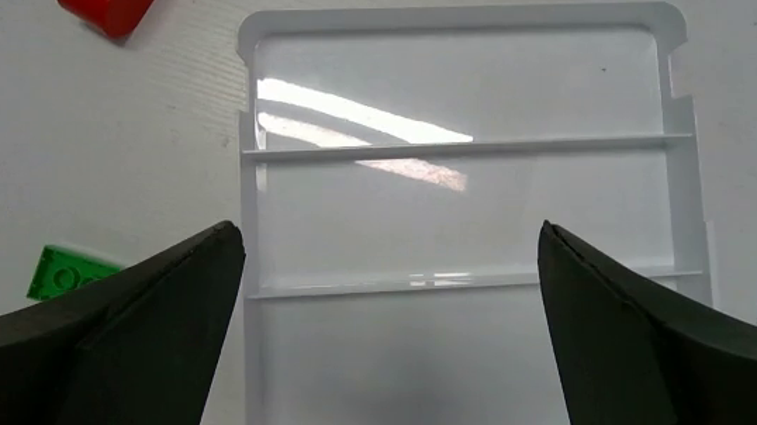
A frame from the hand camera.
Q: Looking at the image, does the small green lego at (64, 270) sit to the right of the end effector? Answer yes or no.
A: No.
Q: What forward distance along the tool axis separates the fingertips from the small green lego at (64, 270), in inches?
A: 3.1 in forward.
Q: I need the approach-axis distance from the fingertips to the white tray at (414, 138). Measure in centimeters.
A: 15.2 cm forward.
